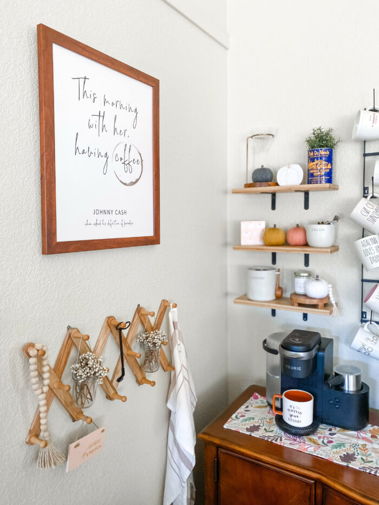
When the pink gift tag at 85,448 and the orange and white mug at 295,407 are compared by distance to the camera, the closer is the pink gift tag.
The longest visible dimension of the macrame tassel at 49,454 is 0.1 meters.
The real width of the orange and white mug at 295,407 is roughly 0.1 meters.
The span of the keurig coffee maker at 322,382 from edge to edge is 0.3 meters.
distance from the pink gift tag at 85,448 to the orange and white mug at 295,407 is roughly 0.6 meters
The camera's distance to the wooden tray at 307,300 comes out to 1.8 meters.
